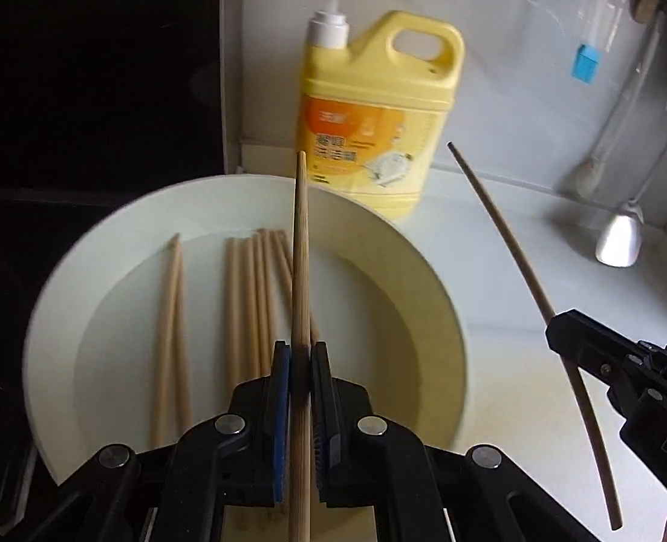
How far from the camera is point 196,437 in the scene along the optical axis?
0.240ft

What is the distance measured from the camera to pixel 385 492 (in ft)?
0.208

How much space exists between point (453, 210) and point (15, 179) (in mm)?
569

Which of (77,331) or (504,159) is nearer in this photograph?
(77,331)

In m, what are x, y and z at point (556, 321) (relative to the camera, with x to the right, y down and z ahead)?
(0.104, 0.024, 0.149)

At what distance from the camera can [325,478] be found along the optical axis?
7.0cm

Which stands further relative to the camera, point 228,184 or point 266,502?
point 228,184

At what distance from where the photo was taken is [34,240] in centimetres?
31.3

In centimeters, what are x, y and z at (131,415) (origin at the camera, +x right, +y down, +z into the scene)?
(-13.5, 10.0, 21.1)

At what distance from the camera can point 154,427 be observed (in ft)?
0.689

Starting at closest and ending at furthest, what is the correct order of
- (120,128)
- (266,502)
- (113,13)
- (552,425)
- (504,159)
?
(266,502) < (113,13) < (552,425) < (120,128) < (504,159)

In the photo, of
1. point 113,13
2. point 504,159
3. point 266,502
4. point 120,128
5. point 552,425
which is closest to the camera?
point 266,502

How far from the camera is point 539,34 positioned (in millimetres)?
297

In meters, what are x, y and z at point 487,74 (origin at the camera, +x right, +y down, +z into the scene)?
(0.175, -0.213, 0.344)

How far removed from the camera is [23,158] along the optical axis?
12.36 inches

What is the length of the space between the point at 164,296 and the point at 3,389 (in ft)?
0.503

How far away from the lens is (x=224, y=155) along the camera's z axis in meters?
0.338

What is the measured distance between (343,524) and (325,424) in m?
0.163

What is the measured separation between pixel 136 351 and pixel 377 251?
207 millimetres

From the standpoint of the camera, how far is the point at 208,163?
0.342 meters

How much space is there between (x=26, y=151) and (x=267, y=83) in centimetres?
30.0

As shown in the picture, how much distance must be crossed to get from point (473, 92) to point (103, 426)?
467 mm
